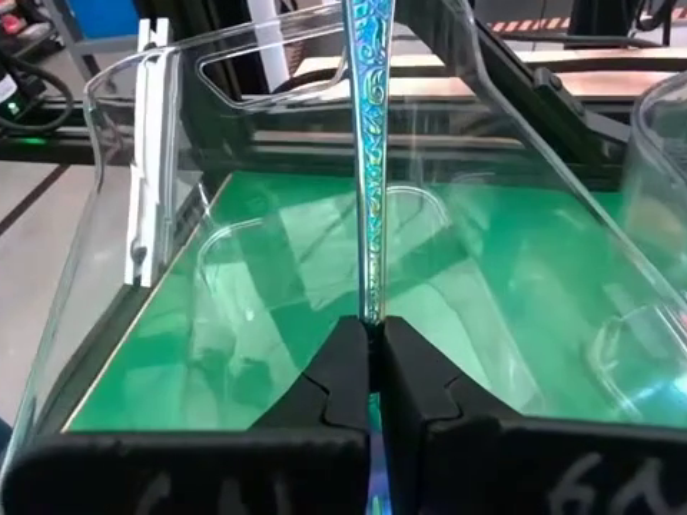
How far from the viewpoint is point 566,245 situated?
0.776ft

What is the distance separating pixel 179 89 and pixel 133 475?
0.265 m

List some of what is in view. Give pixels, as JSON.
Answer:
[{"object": "iridescent blue fork", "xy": [367, 170]}]

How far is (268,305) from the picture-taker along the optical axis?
0.779 feet

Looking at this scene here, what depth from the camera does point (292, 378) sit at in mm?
208

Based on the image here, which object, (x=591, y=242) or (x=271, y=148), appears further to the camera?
(x=271, y=148)

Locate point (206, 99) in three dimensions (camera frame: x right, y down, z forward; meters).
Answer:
(-0.084, -0.097, 0.278)

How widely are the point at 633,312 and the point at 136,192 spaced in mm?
253

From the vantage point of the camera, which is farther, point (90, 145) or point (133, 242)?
point (90, 145)

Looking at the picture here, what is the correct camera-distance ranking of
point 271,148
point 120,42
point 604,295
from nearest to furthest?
point 604,295 < point 271,148 < point 120,42

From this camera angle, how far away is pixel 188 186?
0.286 m

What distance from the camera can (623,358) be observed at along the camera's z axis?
19.5 centimetres

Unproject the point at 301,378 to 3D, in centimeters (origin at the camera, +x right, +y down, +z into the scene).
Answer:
(-0.7, 1.9, 7.4)

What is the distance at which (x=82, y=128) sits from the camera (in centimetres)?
37.1

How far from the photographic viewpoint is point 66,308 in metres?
0.242

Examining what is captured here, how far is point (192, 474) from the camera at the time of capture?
0.034 meters

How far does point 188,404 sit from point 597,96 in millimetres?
303

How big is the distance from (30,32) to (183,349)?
3.249 m
